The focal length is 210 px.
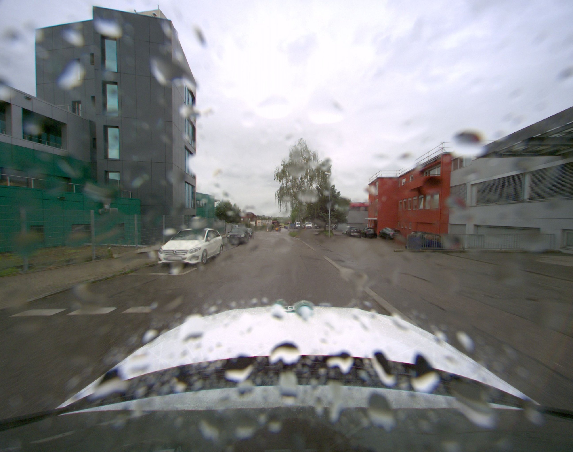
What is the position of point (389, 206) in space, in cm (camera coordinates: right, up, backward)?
(1598, 289, -3454)

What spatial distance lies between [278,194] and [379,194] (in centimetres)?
1641

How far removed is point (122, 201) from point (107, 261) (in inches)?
483

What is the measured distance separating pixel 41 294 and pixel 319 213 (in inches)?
1162

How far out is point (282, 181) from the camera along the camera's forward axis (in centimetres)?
3181

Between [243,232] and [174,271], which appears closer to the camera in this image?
[174,271]

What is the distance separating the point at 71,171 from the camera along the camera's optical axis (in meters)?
19.8

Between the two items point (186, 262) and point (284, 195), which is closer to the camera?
point (186, 262)

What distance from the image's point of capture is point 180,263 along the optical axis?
8.47 meters

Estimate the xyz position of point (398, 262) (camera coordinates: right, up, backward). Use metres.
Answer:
(4.28, -1.48, -8.49)

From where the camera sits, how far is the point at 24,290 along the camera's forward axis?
5.14 m

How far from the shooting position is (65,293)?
5.38 meters

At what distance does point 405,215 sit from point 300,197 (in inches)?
612

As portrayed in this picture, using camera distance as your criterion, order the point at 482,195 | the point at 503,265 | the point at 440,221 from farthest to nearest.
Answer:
the point at 440,221, the point at 482,195, the point at 503,265

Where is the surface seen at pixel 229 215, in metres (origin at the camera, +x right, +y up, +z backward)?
(-14.33, 2.05, -50.54)

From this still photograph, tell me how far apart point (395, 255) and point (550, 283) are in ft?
18.5

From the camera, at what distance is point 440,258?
9.61m

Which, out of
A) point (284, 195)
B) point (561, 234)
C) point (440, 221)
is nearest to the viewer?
point (561, 234)

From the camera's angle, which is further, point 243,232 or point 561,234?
point 243,232

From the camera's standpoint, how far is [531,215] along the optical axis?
42.6 feet

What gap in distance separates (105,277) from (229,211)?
44291 mm

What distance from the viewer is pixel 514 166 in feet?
46.7

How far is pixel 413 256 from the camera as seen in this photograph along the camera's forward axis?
34.7ft
